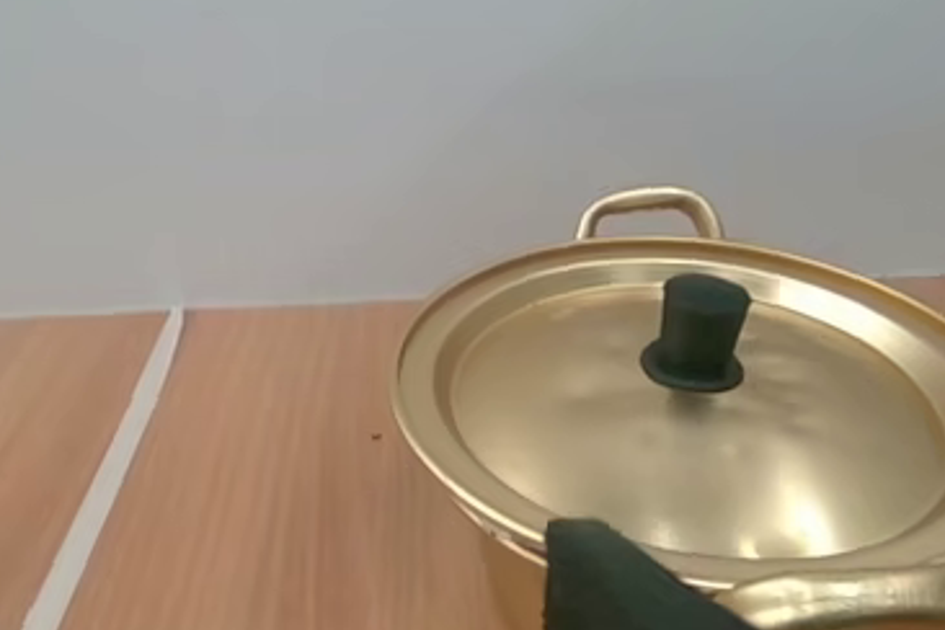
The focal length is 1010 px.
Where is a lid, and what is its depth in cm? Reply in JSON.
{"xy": [765, 414], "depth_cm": 26.2}
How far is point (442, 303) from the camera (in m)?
0.320
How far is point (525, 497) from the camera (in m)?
0.243
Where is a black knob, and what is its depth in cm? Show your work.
Position in the image: (690, 357)
Edge pixels: (689, 391), (701, 275)
Size in the image = √((701 − 689)² + (391 − 275)²) = 117 px
Real size ≈ 3.2 cm
Distance from the camera = focal length × real size / size in the image = 1010 × 3.2 / 117 = 27.6 cm
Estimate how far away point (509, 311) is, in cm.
32.3
